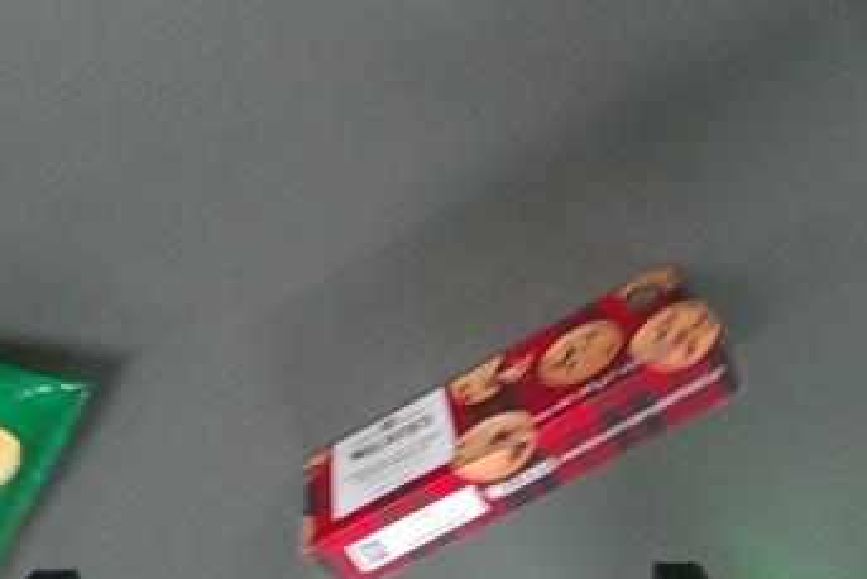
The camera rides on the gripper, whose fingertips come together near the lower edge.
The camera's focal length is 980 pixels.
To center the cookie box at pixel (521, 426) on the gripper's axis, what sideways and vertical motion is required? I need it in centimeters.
It's 5.9 cm right and 8.5 cm down.
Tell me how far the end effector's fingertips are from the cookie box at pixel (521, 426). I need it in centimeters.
I'd put it at 33.1 cm.
